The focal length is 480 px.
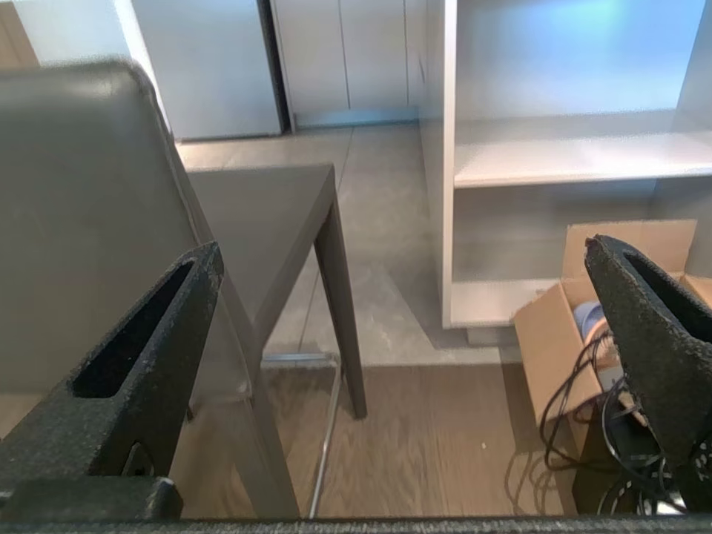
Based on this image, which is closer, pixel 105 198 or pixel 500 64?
pixel 105 198

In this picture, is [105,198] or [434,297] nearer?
[105,198]

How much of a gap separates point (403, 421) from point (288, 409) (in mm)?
250

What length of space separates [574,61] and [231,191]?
83.3cm

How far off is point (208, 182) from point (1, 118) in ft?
1.281

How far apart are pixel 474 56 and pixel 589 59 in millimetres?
248

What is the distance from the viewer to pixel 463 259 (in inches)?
49.59

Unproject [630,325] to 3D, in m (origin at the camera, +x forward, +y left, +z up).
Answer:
(0.096, -0.056, -0.012)

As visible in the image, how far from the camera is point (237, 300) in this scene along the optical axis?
1.216ft

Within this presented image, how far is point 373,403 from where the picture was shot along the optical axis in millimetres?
1032

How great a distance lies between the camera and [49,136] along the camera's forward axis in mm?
279

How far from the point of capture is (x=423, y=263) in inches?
56.79

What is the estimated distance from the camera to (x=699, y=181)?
0.989 metres

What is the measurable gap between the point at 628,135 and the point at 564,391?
0.558 m

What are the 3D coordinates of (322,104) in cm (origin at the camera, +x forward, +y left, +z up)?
(254.0, 17.2, 85.5)

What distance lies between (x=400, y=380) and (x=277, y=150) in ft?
5.336

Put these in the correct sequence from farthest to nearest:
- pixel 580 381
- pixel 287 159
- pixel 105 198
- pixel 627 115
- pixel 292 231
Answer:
pixel 287 159 > pixel 627 115 > pixel 580 381 > pixel 292 231 > pixel 105 198

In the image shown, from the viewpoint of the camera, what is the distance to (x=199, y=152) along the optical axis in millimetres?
2475

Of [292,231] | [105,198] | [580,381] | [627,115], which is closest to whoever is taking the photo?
[105,198]

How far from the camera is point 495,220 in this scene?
51.10 inches

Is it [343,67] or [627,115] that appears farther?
[343,67]

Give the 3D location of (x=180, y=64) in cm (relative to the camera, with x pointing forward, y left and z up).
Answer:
(239.0, 86.5, 99.9)

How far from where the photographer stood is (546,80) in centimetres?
106.5
